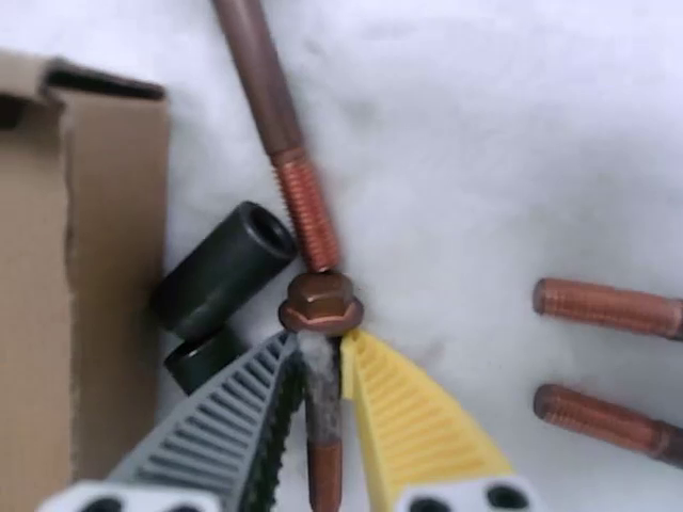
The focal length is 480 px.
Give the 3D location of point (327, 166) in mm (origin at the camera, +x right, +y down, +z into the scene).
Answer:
(-4, -23, 126)

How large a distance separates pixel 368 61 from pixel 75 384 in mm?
98

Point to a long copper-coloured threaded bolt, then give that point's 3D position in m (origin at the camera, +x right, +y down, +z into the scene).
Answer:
(280,139), at (-0.015, -0.028, 0.116)

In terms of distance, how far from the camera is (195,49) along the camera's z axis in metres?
0.121

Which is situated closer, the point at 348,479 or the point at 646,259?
the point at 646,259

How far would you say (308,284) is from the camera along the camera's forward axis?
11.7cm

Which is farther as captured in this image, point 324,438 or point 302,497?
point 302,497

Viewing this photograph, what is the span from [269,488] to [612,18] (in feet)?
0.401

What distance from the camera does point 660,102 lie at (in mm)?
111

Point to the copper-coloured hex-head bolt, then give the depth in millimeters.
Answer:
(320,304), 113 millimeters

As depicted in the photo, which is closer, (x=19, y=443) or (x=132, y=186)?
(x=132, y=186)

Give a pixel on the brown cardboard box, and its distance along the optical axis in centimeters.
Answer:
[107,266], 10.5 centimeters

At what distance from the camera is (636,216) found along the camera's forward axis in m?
0.119

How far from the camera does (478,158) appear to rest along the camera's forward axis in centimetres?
12.0

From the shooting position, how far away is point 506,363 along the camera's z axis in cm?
13.5

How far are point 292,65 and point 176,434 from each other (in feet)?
0.287

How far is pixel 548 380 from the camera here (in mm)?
135

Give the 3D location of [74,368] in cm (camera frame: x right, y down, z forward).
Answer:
(-5.5, 2.3, 10.0)

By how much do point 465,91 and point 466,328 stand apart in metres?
0.062

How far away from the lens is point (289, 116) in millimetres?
115

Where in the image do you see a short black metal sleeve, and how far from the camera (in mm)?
(201,361), 126 mm
